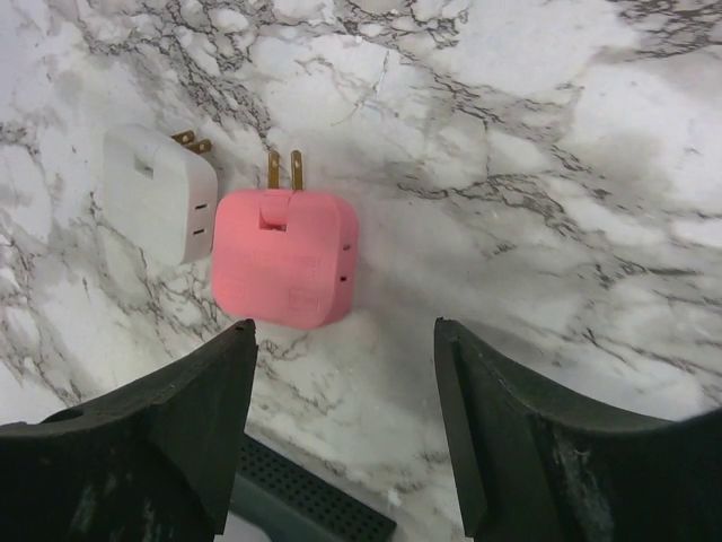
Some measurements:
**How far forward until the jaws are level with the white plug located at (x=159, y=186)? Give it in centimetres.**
7.9 cm

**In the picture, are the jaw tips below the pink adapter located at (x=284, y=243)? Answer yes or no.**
yes

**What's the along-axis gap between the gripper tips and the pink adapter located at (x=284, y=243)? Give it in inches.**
1.8 in

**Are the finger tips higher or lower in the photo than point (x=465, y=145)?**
lower

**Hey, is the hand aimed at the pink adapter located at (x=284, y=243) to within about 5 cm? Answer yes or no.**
yes

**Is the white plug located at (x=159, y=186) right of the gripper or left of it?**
left

